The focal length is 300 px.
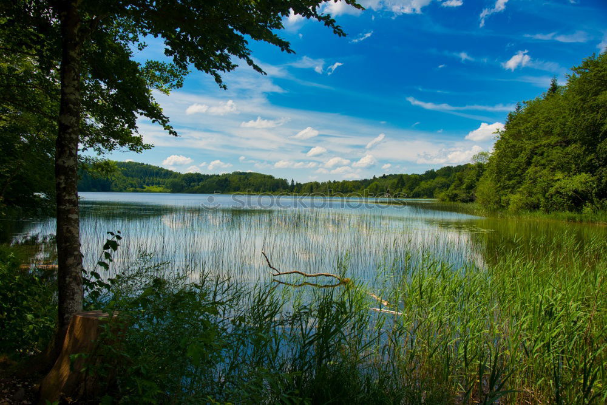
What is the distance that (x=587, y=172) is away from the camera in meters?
23.5

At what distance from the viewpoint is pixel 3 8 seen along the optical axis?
312cm

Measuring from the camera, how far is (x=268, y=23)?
3.28m

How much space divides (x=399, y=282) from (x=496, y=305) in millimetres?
2437

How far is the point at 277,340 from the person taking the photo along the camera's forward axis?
3.54 metres

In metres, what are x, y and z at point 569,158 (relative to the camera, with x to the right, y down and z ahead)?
(22.02, -3.62, 24.48)

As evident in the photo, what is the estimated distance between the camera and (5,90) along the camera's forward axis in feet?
17.6

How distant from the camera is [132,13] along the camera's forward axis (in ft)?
8.10

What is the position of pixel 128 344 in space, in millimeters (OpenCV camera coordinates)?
(-1310, 1063, 2209)

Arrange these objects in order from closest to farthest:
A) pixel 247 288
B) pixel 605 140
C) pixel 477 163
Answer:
pixel 247 288 < pixel 605 140 < pixel 477 163

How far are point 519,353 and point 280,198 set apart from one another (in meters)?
64.1

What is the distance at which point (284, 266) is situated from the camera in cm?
834

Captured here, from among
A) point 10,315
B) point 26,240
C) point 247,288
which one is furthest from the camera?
point 26,240

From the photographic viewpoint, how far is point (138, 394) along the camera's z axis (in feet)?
6.81

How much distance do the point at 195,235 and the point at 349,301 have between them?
9380mm

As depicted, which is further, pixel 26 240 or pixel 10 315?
pixel 26 240

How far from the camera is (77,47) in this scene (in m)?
2.67

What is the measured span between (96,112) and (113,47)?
119 centimetres

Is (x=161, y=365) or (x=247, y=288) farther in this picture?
(x=247, y=288)

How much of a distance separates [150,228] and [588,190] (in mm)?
30325

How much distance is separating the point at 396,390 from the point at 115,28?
686cm

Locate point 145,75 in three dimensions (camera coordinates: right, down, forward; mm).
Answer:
(-4151, -3343, 7781)

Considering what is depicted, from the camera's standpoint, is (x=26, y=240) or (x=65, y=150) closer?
(x=65, y=150)
